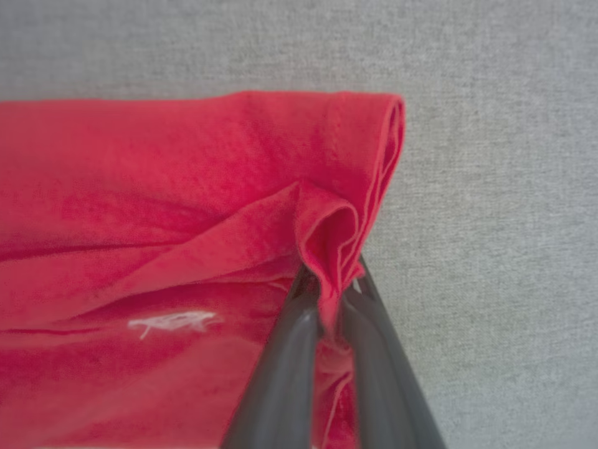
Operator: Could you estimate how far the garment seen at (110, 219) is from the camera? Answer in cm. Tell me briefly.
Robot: The camera is 9.8 cm from the garment seen at (110, 219).
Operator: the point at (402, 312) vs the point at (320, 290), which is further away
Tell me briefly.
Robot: It would be the point at (402, 312).
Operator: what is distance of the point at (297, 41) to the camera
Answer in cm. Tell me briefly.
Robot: 9.9 cm or so.
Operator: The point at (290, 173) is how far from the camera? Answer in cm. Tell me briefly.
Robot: Roughly 9.6 cm.
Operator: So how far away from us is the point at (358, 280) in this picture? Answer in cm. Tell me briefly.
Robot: Estimated at 8.8 cm.
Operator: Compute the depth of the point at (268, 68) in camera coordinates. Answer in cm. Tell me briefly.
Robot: It's 10.0 cm away.
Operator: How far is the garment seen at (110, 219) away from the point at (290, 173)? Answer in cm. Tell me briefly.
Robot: It's about 5.7 cm.
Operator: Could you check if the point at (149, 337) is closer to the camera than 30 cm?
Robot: Yes
